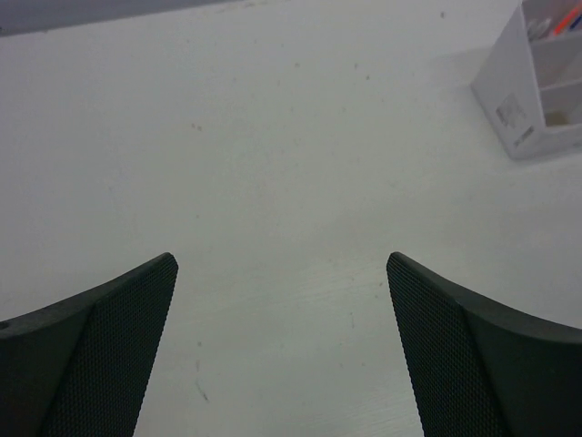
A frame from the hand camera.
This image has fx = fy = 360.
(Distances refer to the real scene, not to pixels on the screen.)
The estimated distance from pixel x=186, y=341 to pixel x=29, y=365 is 35.1 cm.
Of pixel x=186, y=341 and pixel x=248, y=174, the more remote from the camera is pixel x=248, y=174.
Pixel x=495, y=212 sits 45.4 cm from the camera.
